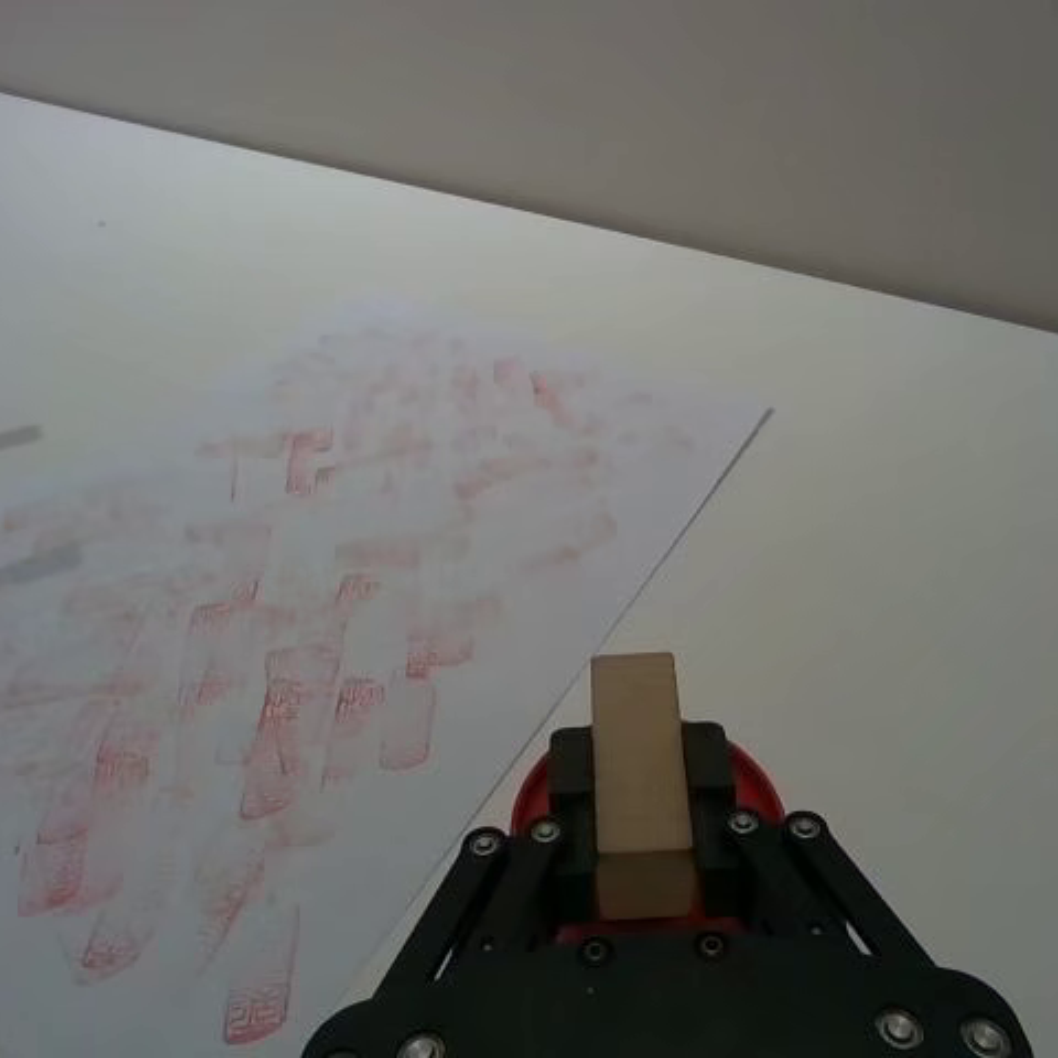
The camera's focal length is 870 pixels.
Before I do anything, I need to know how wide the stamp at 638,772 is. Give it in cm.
About 1.7 cm.
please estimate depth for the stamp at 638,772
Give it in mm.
About 156 mm.
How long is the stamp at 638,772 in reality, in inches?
About 1.9 in.
